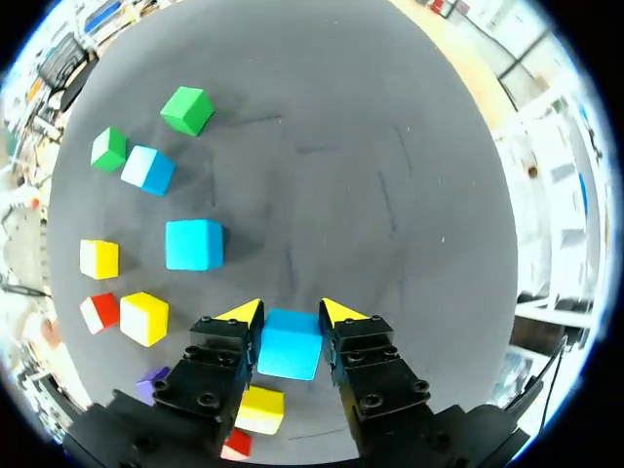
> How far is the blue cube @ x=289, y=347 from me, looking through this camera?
81 mm
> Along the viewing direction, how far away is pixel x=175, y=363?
126 mm
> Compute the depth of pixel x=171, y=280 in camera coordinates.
135 mm
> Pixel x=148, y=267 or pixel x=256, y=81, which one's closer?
pixel x=148, y=267
